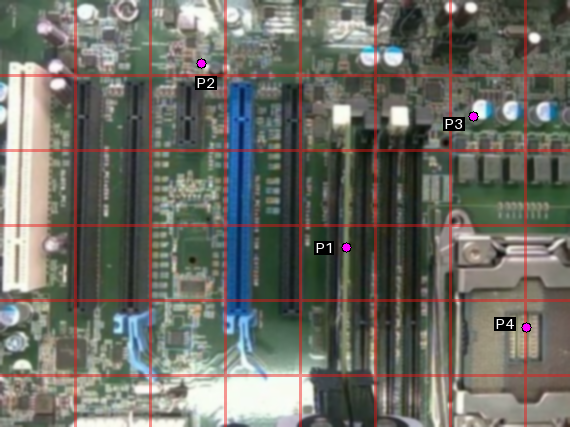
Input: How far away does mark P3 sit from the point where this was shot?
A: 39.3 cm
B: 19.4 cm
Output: B
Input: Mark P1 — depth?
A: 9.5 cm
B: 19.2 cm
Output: B
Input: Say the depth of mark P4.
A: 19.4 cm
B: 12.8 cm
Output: A
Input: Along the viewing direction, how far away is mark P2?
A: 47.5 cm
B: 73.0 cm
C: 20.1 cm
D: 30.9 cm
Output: C
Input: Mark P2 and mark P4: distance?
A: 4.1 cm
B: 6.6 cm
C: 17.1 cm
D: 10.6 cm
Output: C
